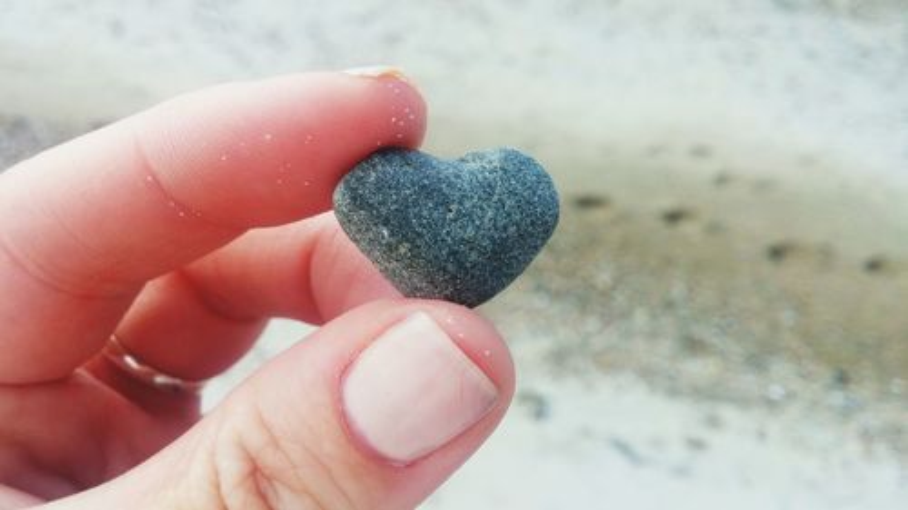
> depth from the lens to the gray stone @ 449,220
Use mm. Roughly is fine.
171
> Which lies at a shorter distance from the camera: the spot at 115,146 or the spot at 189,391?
spot at 115,146
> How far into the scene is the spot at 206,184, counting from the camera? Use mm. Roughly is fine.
186
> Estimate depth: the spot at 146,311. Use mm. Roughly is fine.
227
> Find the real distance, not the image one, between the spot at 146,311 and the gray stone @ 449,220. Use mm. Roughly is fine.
70
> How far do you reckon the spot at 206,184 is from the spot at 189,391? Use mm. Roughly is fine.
58
